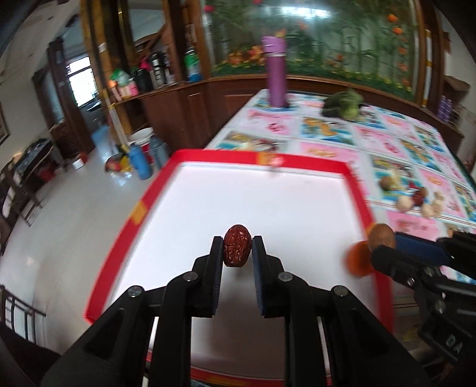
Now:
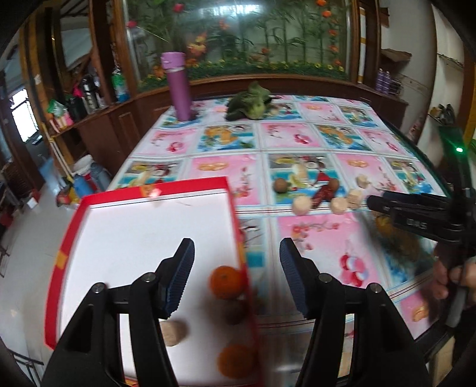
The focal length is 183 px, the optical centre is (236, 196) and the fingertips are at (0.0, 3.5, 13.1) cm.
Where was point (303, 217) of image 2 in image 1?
[403, 215]
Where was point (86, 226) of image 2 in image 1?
[174, 182]
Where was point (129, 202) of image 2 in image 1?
[237, 166]
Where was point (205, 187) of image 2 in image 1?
[327, 169]
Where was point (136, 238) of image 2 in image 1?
[251, 204]
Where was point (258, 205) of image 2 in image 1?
[369, 196]
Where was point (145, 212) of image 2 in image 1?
[258, 180]
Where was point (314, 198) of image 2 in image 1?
[412, 200]
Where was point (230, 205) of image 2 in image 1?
[354, 190]
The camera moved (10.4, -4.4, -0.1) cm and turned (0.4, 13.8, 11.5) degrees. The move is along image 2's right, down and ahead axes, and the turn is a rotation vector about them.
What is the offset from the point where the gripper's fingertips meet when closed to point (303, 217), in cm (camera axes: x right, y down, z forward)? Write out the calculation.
In image 1: (403, 215)
Lens distortion: too large to triangulate
Depth by eye: about 23.6 cm
Right of the camera: about 9.2 cm
Down from the camera: about 2.9 cm
From the fingertips = (right, down, depth) - fingertips = (9.2, 2.9, 23.6) - (0.0, 3.5, 13.1) = (9.2, -0.6, 10.5) cm
Would the fingertips close on that exact spot? no
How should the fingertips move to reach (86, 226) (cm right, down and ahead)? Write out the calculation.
In image 1: (174, 182)
Lens distortion: too large to triangulate
Depth by eye: about 22.7 cm
Right of the camera: about -25.1 cm
Down from the camera: about 5.0 cm
From the fingertips = (right, down, depth) - fingertips = (-25.1, 5.0, 22.7) - (0.0, 3.5, 13.1) = (-25.1, 1.5, 9.6) cm
Would the fingertips close on that exact spot? no
